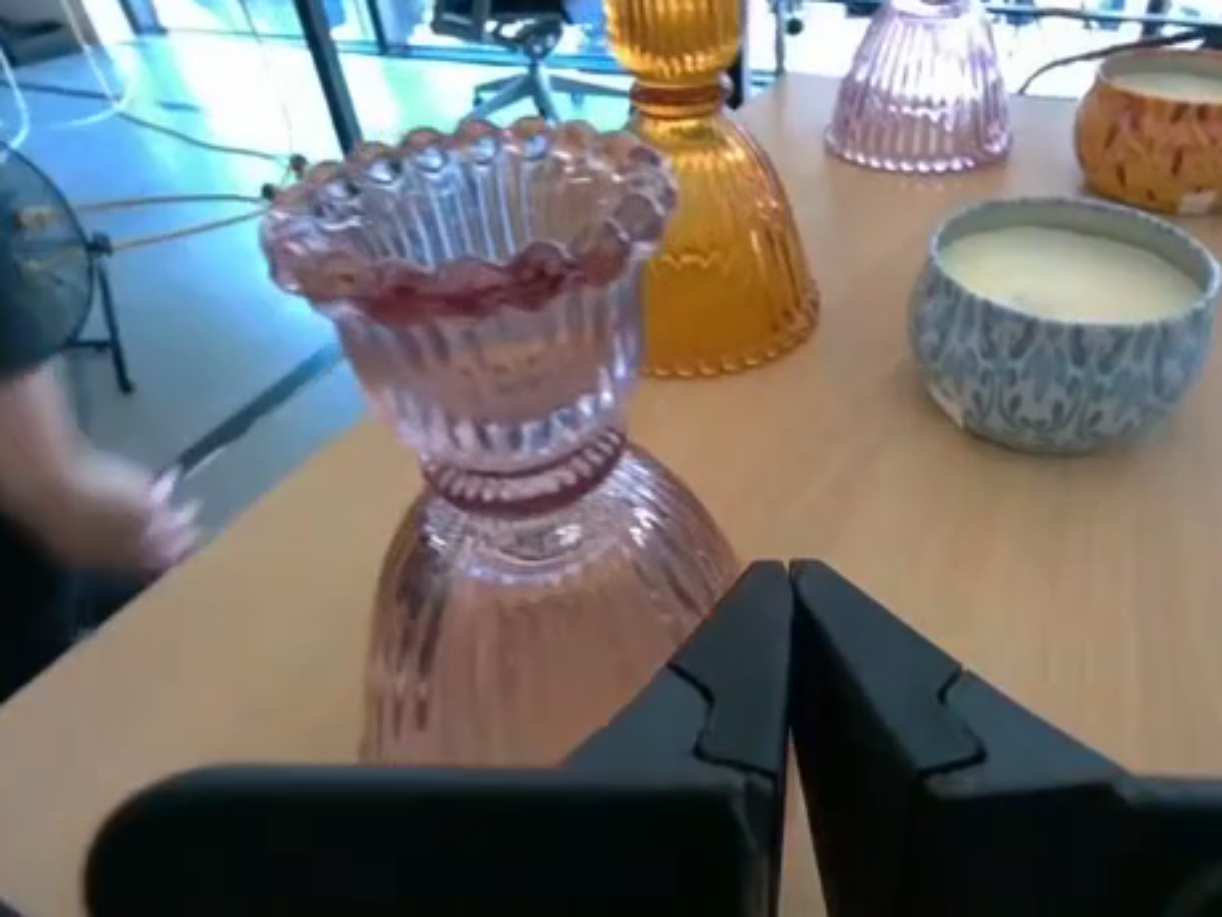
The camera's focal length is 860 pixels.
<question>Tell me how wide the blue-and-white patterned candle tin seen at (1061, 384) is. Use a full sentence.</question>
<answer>The estimated width of the blue-and-white patterned candle tin seen at (1061, 384) is 5.8cm.</answer>
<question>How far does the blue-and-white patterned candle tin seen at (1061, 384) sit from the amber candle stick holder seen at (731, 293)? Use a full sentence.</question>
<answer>Going straight from the amber candle stick holder seen at (731, 293) to the blue-and-white patterned candle tin seen at (1061, 384) covers 8.1cm.</answer>
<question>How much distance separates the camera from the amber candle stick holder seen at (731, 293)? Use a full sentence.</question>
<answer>Along the camera's viewing axis, the amber candle stick holder seen at (731, 293) is 21.2cm out.</answer>
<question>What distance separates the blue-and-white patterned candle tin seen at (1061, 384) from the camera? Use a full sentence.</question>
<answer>The depth of the blue-and-white patterned candle tin seen at (1061, 384) is 16.7cm.</answer>
